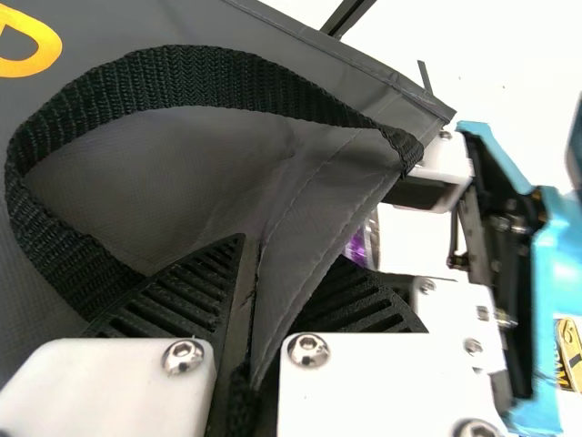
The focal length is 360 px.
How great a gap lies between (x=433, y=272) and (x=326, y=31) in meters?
0.337

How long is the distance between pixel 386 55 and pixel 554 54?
34.5 centimetres

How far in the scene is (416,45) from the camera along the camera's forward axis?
0.515 meters

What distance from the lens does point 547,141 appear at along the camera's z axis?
0.678m

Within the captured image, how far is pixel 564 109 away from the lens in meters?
0.656

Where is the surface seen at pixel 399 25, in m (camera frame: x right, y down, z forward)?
(0.142, -0.246, 0.461)

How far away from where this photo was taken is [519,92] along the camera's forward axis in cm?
69.4

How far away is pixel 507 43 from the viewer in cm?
55.3

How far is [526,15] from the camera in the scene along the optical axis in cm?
48.9

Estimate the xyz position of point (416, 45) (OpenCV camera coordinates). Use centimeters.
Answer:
(18.3, -24.4, 51.5)

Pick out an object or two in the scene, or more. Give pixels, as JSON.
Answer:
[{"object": "black strap", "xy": [201, 76]}]

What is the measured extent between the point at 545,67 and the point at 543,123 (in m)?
0.102

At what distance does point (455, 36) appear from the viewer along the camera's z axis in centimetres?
51.0

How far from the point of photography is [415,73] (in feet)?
1.775

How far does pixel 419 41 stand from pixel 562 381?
0.514 meters
